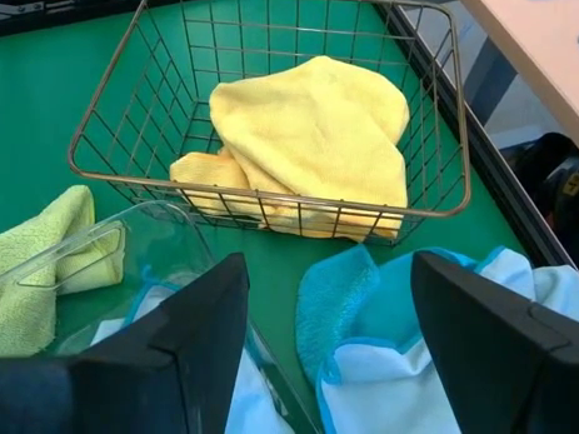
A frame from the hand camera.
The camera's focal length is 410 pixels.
Q: Say how far the tool tip is from the yellow towel at (310, 120). I need it in centimetres. Tell me briefly.
A: About 28.8 centimeters.
